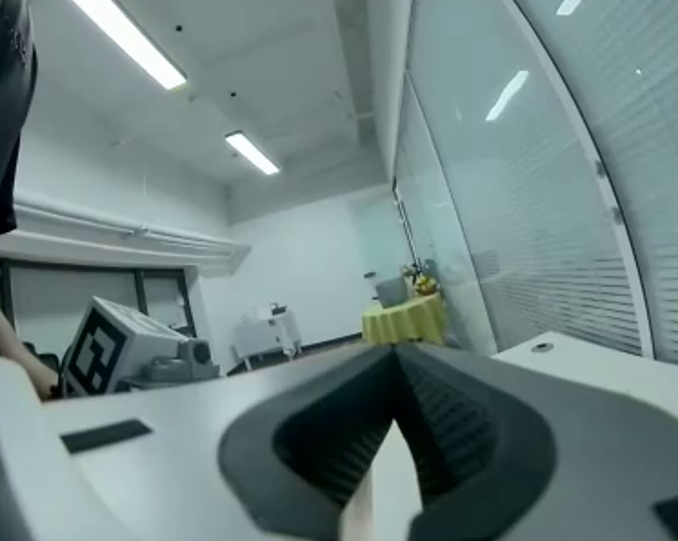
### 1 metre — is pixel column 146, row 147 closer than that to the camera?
No

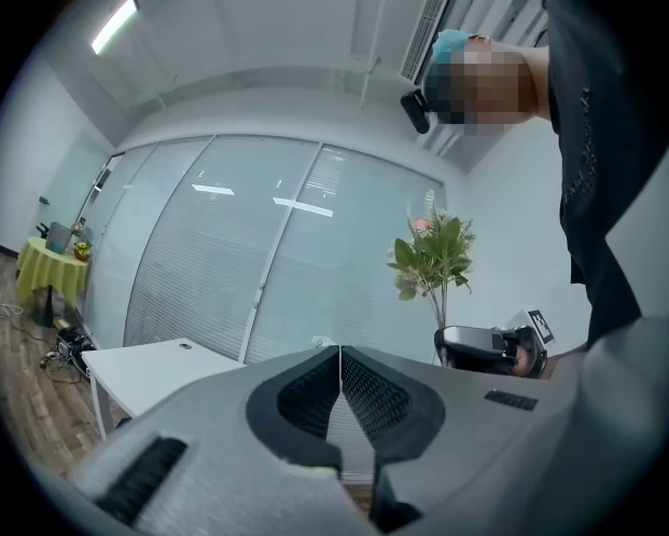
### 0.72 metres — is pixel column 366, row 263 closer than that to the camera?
No

